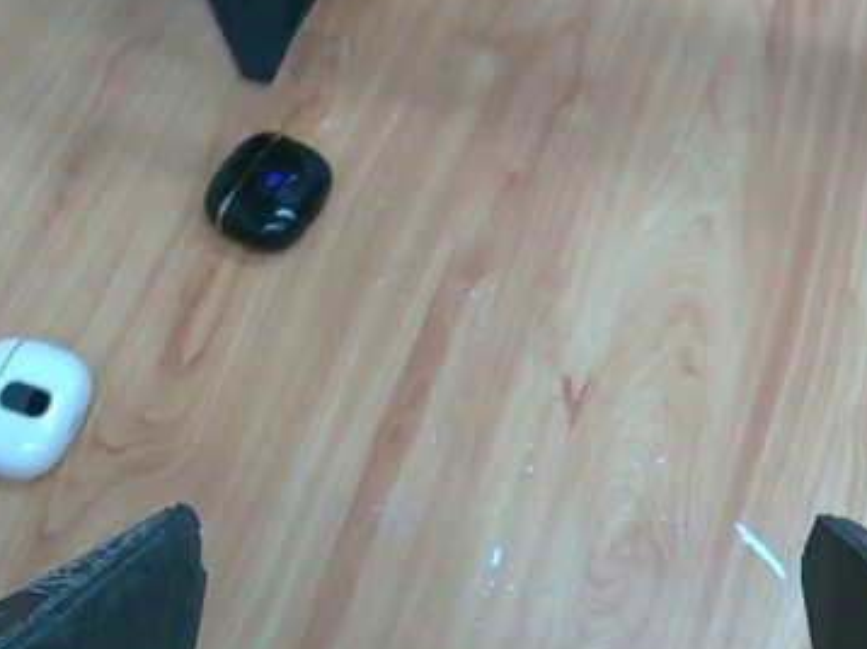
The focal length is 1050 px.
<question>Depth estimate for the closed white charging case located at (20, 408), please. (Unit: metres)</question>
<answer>About 0.389 metres.</answer>
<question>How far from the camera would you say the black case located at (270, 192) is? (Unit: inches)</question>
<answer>About 17.4 inches.</answer>
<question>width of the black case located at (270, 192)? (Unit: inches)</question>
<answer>About 1.8 inches.</answer>
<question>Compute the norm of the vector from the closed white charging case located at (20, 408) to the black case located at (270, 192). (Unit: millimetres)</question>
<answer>About 133 millimetres.</answer>
